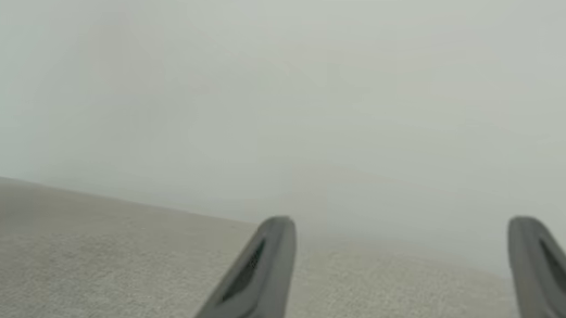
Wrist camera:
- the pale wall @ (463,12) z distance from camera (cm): 50.2
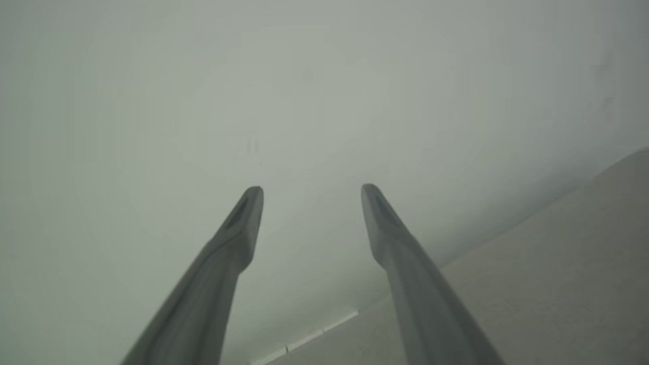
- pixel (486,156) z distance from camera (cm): 47.1
